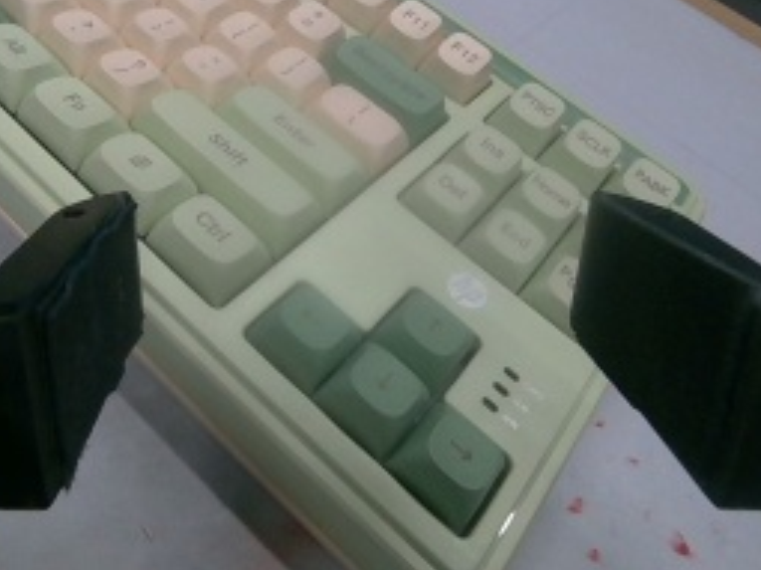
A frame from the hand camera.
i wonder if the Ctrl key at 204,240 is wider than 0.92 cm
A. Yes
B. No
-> A
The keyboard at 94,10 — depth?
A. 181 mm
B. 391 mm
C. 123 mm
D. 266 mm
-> A
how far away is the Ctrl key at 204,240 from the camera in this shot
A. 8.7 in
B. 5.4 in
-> B
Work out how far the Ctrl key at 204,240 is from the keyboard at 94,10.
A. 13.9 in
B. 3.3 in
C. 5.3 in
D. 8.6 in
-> B
